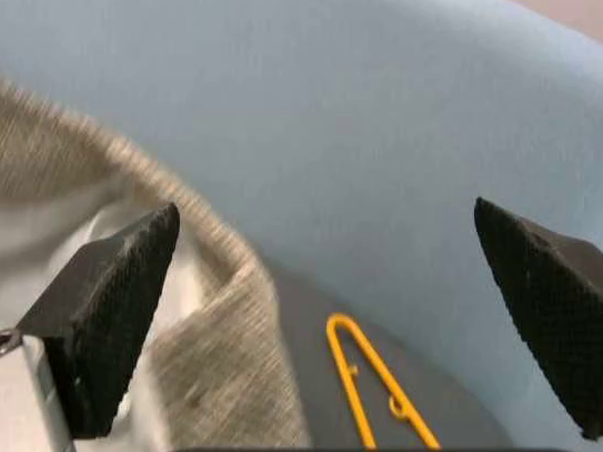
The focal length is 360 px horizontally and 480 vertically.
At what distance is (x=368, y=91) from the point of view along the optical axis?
0.48 meters

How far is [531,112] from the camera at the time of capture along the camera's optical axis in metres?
0.42

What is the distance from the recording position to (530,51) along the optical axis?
41.6 cm

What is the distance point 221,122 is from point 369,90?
231 mm

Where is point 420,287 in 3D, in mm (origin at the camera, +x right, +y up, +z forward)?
(171, -66, 522)

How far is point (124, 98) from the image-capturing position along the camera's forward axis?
0.61 m

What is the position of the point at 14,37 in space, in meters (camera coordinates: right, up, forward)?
(-0.537, 0.265, 0.657)

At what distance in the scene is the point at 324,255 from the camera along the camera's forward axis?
560 millimetres

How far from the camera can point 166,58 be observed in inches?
22.09

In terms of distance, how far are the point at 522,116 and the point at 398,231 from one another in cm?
18.4

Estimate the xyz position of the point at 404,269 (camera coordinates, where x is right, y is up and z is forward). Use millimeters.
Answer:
(149, -47, 523)

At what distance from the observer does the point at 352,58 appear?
47.4 cm

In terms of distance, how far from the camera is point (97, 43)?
1.960 feet

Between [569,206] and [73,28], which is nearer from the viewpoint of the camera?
[569,206]

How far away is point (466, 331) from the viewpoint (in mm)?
513

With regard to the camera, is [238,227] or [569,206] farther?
[238,227]

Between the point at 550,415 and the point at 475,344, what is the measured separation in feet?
0.34

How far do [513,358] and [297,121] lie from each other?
0.39 m

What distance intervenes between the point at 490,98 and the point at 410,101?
93mm

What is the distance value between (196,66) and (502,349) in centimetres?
54.1
